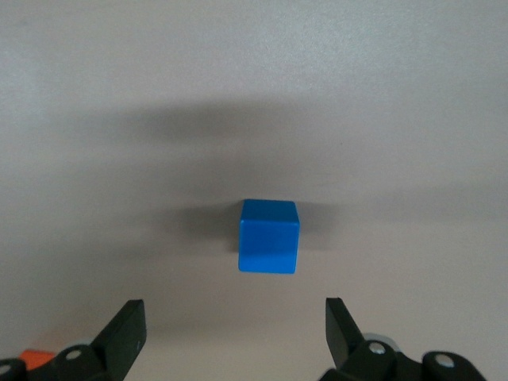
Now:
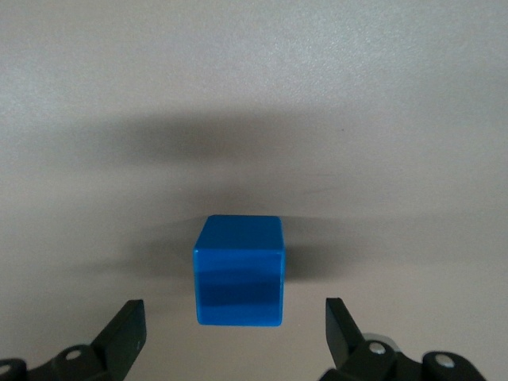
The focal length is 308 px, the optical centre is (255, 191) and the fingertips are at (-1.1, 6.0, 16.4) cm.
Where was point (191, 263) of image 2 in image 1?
[237, 229]
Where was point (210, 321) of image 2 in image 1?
[246, 269]
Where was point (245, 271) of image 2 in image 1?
[273, 236]
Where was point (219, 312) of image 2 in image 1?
[253, 263]
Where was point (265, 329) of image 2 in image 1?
[283, 276]
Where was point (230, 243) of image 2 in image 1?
[263, 216]
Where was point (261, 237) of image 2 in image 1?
[283, 213]
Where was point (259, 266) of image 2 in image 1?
[282, 232]
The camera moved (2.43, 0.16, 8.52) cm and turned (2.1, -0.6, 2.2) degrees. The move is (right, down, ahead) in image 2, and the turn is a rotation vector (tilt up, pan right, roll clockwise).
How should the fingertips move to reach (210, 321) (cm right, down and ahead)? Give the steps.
Match in image 1: (246, 269)
Lens distortion: small
Without the rotation = (246, 269) rotated by (-2.1, 0.6, -2.2) degrees = (252, 281)
Shift in x = 252 − 210 = 42 px
Pixels from centre = 252 − 255 = -3 px
Depth = (focal length × move right − pixels from centre × move ahead) / shift = (308 × 2.43 − (-3) × 8.52) / 42 = (748.44 − (-25.56)) / 42 = 774 / 42 = 18.4 cm
Right of the camera = (x − centre x) × depth / focal length = (210 − 255) × 18.4 / 308 = -2.7 cm
Down from the camera = (y − centre y) × depth / focal length = (321 − 191) × 18.4 / 308 = 7.8 cm
From the fingertips = (right, down, depth) − fingertips = (-2.7, 7.8, 18.4) − (-1.1, 6.0, 16.4) = (-1.6, 1.8, 2.0) cm
Between the fingers? no
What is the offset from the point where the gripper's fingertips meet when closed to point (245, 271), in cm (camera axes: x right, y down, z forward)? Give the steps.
Match in image 1: (273, 236)
Lens distortion: small
Without the rotation = (273, 236) rotated by (-2.1, 0.6, -2.2) degrees = (278, 247)
Shift in x = 278 − 245 = 33 px
Pixels from centre = 278 − 255 = 23 px
Depth = (focal length × move right − pixels from centre × move ahead) / shift = (308 × 2.43 − 23 × 8.52) / 33 = (748.44 − 195.96) / 33 = 552.48 / 33 = 16.7 cm
Right of the camera = (x − centre x) × depth / focal length = (245 − 255) × 16.7 / 308 = -0.5 cm
Down from the camera = (y − centre y) × depth / focal length = (271 − 191) × 16.7 / 308 = 4.3 cm
From the fingertips = (right, down, depth) − fingertips = (-0.5, 4.3, 16.7) − (-1.1, 6.0, 16.4) = (0.6, -1.7, 0.3) cm
Between the fingers? maybe
